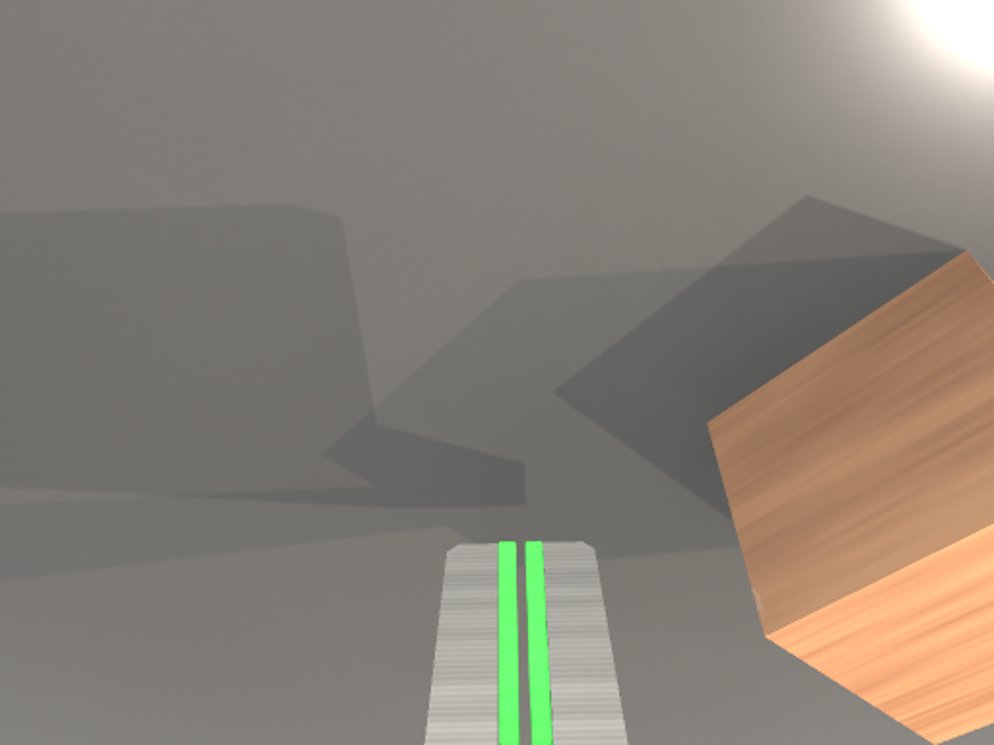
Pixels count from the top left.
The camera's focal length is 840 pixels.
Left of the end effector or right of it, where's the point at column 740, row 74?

right

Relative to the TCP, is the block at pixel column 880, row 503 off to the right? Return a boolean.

true

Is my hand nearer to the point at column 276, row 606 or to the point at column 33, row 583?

point at column 276, row 606

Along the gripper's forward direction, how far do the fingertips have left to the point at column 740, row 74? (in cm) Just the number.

0.9

